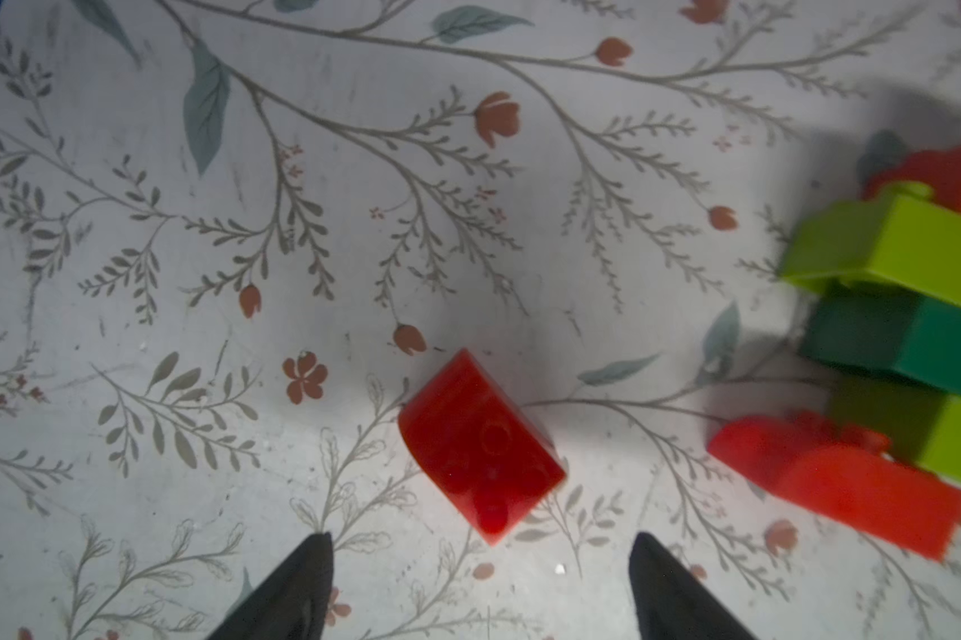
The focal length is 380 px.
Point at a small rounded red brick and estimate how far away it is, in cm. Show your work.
Pixel: (477, 447)
Endpoints: (423, 388), (534, 507)
Apparent size = √((534 − 423)² + (507 − 388)²) = 163 px
Real size ≈ 4.9 cm
Distance = focal length × real size ÷ apparent size = 380 × 4.9 ÷ 163 = 11.4 cm
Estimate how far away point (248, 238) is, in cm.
13.2
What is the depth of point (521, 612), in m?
0.138
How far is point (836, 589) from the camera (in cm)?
13.2
